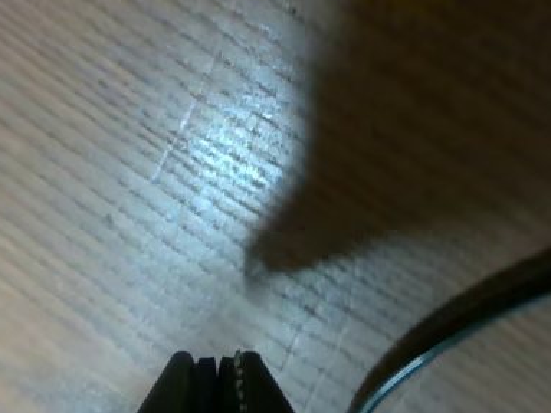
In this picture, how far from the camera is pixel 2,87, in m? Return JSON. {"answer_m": 0.100}
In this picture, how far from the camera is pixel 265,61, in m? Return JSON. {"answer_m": 0.088}
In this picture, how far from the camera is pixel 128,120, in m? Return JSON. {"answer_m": 0.098}
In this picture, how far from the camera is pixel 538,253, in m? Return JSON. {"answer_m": 0.095}
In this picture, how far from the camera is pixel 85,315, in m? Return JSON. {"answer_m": 0.129}
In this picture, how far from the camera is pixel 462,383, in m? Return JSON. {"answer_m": 0.112}
